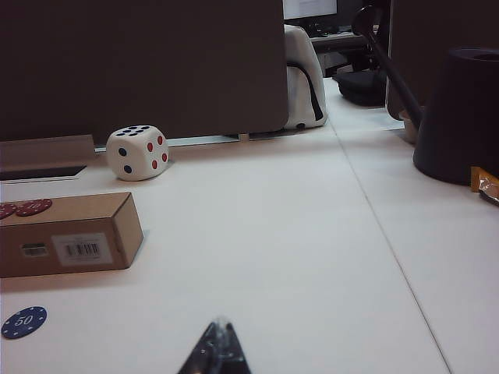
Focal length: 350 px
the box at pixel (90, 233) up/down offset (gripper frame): 16.3cm down
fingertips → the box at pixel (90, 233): 33.5cm
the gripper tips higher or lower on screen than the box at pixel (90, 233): lower
